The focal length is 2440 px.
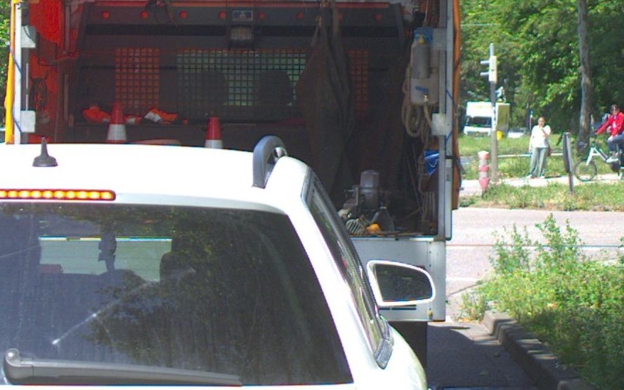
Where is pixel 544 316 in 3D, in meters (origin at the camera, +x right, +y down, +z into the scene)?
(1.61, 0.83, 16.99)

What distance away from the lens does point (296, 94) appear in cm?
1505

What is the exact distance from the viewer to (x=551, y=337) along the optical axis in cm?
1582

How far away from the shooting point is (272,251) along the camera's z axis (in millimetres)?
4625

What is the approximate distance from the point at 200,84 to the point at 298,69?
0.61 m

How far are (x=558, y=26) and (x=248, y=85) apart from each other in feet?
208

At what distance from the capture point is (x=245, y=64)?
1503 cm

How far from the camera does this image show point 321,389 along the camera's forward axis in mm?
4520

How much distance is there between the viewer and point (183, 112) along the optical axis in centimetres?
1501

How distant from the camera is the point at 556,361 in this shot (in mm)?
14413

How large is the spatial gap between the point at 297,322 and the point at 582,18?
73680mm

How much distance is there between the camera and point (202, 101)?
49.3ft

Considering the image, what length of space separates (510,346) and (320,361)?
477 inches

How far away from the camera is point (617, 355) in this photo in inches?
545

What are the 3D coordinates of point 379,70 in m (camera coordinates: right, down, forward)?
(0.41, -0.76, 15.02)

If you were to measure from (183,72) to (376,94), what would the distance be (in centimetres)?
123

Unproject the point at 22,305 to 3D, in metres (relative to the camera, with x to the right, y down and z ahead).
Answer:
(-0.77, 0.29, 6.47)

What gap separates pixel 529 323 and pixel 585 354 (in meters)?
2.81
